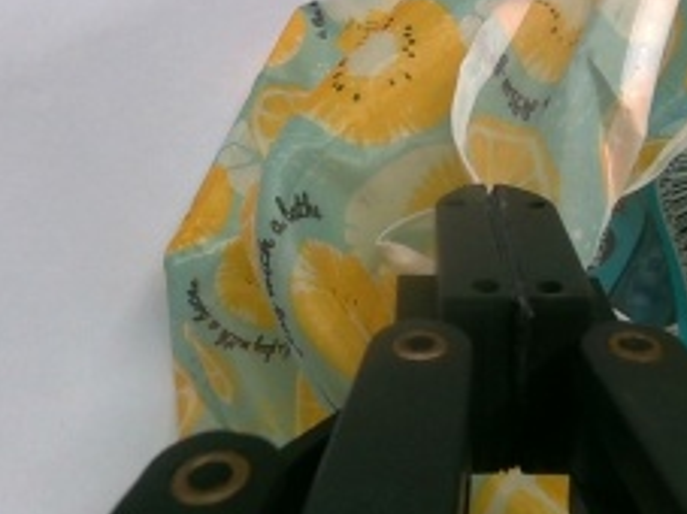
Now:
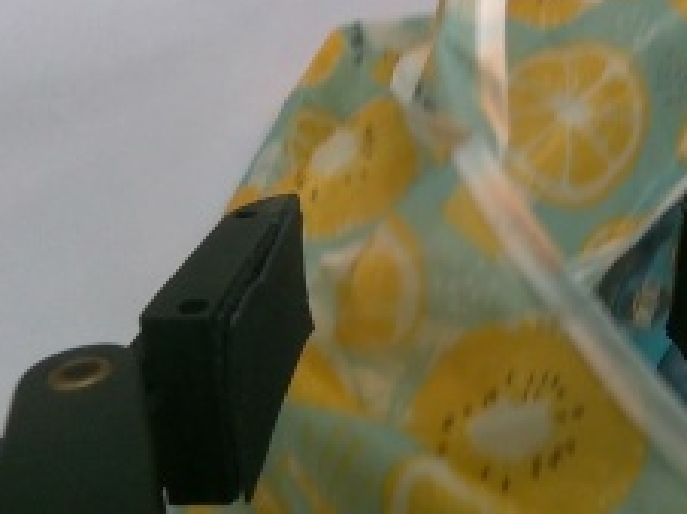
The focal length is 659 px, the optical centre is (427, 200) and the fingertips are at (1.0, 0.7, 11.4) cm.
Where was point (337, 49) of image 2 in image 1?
[300, 29]
